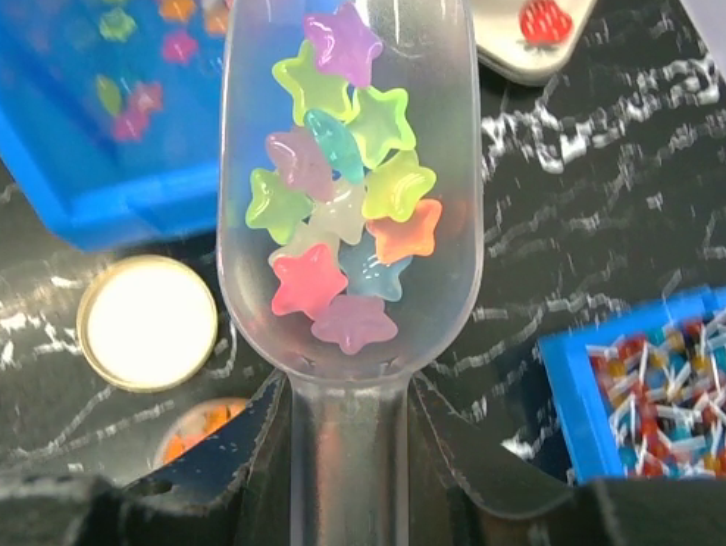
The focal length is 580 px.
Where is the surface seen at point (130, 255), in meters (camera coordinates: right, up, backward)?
(-0.156, 0.012, -0.383)

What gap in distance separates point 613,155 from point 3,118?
0.438 metres

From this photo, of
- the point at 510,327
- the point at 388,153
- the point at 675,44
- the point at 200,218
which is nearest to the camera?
the point at 388,153

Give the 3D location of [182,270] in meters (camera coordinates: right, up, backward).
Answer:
(-0.120, 0.002, -0.381)

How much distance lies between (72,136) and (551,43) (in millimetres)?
384

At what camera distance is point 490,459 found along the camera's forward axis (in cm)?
8.5

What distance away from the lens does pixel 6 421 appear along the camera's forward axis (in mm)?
344

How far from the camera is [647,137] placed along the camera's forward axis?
1.636ft

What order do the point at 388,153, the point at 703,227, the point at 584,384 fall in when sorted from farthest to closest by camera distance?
the point at 703,227 > the point at 584,384 > the point at 388,153

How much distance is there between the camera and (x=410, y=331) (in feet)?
0.410

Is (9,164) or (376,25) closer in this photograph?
(376,25)

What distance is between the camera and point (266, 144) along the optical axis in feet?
0.412

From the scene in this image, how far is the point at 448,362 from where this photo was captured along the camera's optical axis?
1.346 feet

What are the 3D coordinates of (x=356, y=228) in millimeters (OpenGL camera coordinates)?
(-1, 9, -123)

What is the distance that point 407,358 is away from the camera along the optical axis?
0.125 meters

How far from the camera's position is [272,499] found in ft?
0.281

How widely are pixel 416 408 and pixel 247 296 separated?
0.043 meters

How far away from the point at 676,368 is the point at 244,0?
1.378ft

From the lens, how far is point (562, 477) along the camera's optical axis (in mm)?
407

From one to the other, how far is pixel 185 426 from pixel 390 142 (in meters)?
0.283

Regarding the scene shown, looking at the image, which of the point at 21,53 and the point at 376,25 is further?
the point at 21,53

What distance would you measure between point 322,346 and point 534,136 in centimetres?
40.2

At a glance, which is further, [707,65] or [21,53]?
[707,65]
